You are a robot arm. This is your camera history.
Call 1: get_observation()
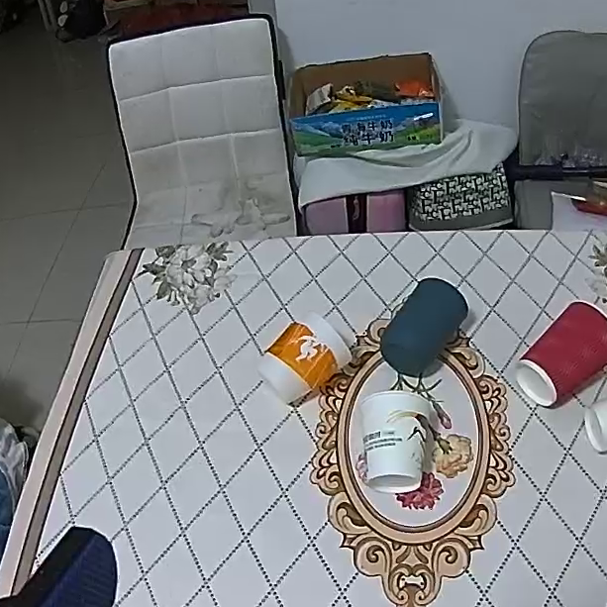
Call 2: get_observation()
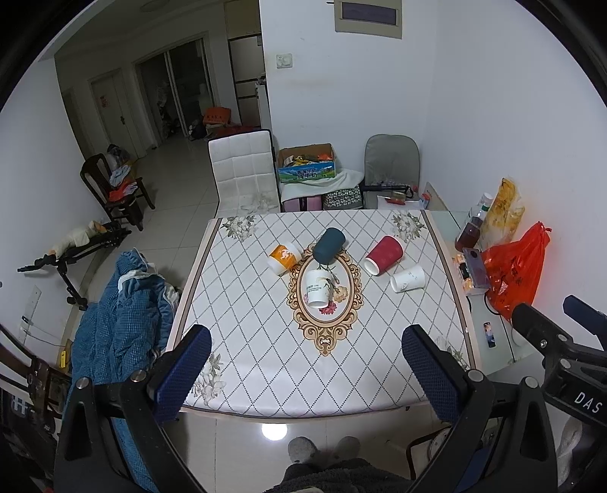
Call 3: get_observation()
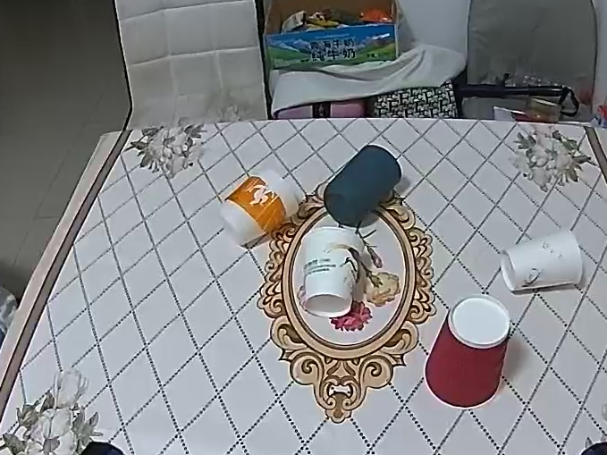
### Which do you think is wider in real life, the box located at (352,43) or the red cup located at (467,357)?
the box

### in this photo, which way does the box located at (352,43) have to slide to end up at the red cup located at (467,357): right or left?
right

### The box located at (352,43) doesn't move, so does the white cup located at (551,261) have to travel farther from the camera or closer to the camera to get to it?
farther

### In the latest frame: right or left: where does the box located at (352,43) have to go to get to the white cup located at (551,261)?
right

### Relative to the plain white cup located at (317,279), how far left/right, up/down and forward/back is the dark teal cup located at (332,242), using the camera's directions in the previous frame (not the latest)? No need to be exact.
right 5 cm, up 11 cm and forward 9 cm

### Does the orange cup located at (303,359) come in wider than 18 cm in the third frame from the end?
no

